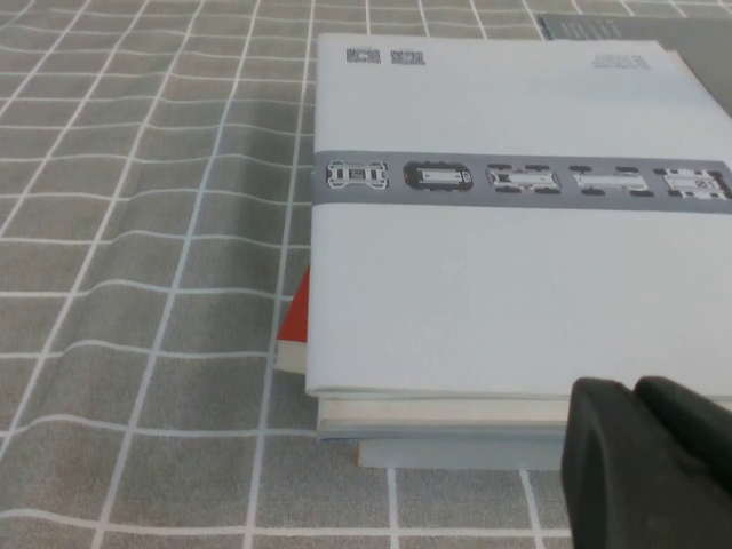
(1) Which is further off, the spot at (38,496) or the tabletop @ (138,287)?
A) the spot at (38,496)
B) the tabletop @ (138,287)
Solution: B
(2) What depth does the camera see the spot at (526,71) at?
A) 397 millimeters
B) 39 millimeters
C) 84 millimeters
D) 183 millimeters
Solution: A
(3) which one is more distant the spot at (673,124) or the spot at (580,272)
A) the spot at (673,124)
B) the spot at (580,272)
Solution: A
(4) How far are the spot at (580,272) and the tabletop @ (138,287) from each other?
A) 197 millimeters
B) 1963 millimeters
C) 425 millimeters
D) 913 millimeters
Solution: A
(5) Along the viewing direction, how far away is the spot at (725,297)?
A) 371 millimeters
B) 790 millimeters
C) 541 millimeters
D) 254 millimeters
Solution: D
(6) Depth to the spot at (535,527), please.
A) 239 millimeters
B) 140 millimeters
Solution: A
(7) Estimate the camera's range to the spot at (570,246).
A) 139 millimeters
B) 272 millimeters
Solution: B
